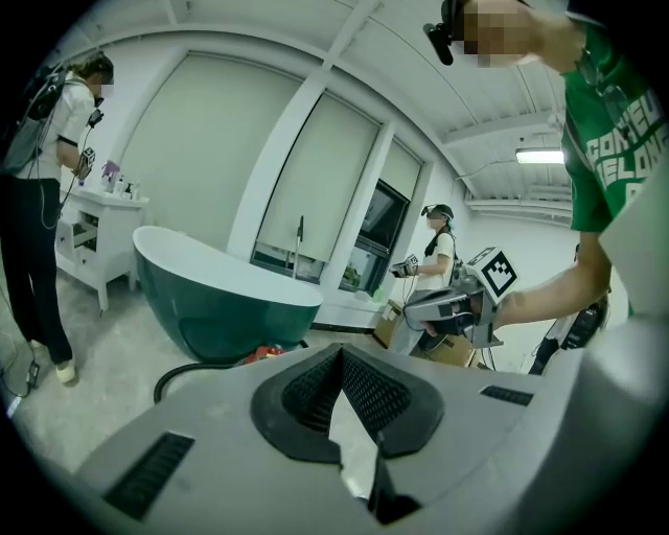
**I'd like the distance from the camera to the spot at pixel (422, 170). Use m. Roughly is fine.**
Approximately 1.9 m

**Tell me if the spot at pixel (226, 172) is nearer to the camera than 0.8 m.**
No

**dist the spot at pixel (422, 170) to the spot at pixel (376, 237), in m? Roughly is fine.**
Approximately 1.2 m

